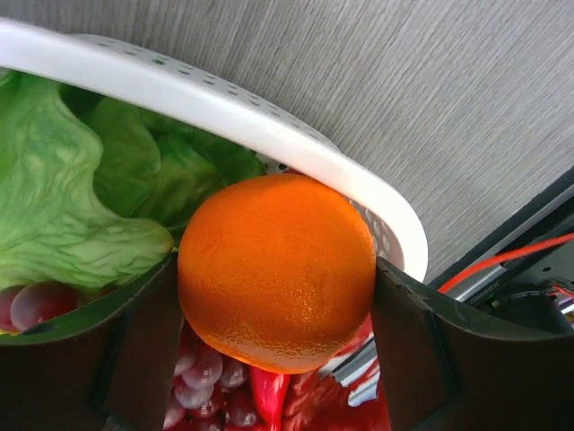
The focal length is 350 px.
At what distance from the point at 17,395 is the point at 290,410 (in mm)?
192

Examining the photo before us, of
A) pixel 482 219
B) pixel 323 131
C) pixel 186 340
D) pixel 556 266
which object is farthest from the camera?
pixel 556 266

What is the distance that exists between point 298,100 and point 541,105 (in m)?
0.142

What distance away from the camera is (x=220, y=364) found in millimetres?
176

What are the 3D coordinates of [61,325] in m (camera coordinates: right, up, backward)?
(-0.049, -0.023, -0.075)

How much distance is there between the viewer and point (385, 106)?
0.653ft

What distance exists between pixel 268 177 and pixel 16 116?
0.303 feet

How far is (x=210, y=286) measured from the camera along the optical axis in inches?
4.29

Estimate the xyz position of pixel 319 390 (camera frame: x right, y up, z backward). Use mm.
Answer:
(20, -109, -222)

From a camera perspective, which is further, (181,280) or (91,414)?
(181,280)

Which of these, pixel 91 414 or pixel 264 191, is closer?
pixel 91 414

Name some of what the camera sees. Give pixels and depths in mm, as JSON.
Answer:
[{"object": "green lettuce leaf", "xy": [72, 180], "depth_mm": 116}, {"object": "red pepper", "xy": [269, 395], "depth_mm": 186}, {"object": "white perforated basket", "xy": [224, 99], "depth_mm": 105}]

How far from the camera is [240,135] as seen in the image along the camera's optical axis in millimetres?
111

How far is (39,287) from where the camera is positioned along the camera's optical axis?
0.439ft

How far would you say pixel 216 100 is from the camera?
0.342ft

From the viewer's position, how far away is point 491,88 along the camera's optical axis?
0.638ft

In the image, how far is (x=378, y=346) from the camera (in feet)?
0.391

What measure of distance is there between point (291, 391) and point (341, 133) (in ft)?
0.521
